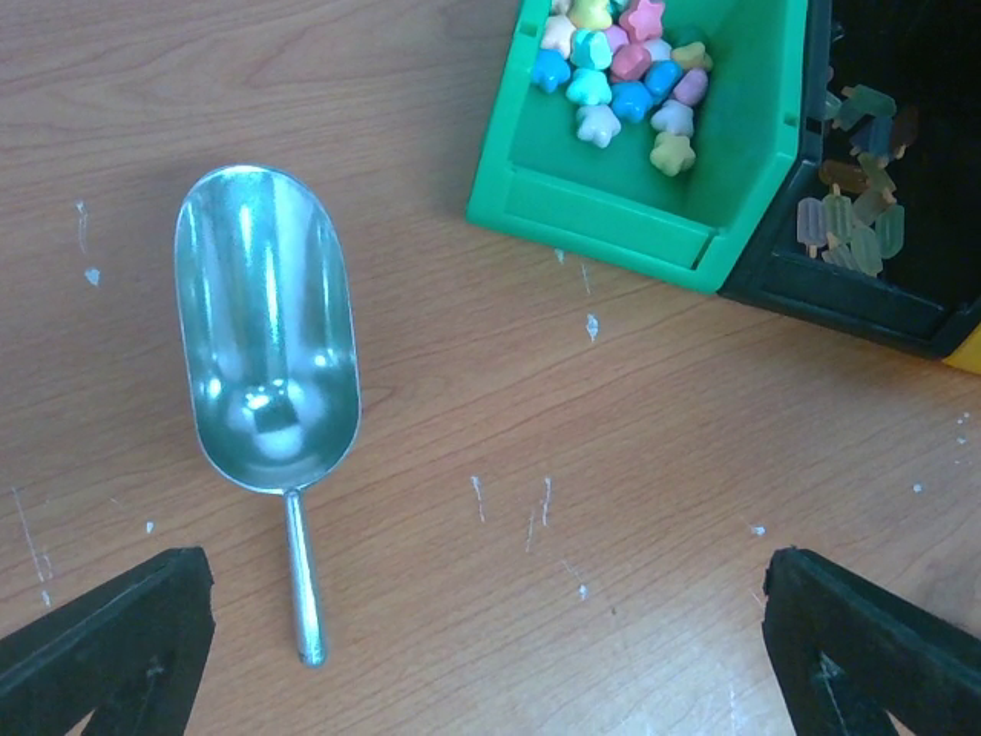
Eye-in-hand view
### Suppose you stand behind the camera facing the same way. Which shoulder, right or left, is the pink candy at column 641, row 26 closer to?
Right

### Of left or right, which half of the picture contains the pink candy at column 641, row 26?
Right

